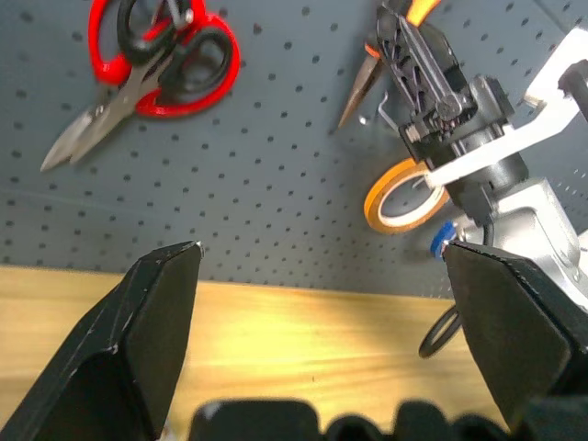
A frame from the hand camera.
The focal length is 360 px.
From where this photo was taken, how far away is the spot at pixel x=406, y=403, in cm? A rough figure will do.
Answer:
Roughly 6 cm.
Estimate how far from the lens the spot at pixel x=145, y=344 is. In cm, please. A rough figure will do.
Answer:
Close to 7 cm.
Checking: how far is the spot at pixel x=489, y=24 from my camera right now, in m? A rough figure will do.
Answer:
Roughly 0.28 m.
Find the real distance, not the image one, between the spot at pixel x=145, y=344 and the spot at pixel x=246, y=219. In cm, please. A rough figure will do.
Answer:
It's about 31 cm.
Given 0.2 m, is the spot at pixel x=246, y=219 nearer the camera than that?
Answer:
No.
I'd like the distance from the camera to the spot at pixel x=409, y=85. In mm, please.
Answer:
Roughly 220 mm from the viewpoint.
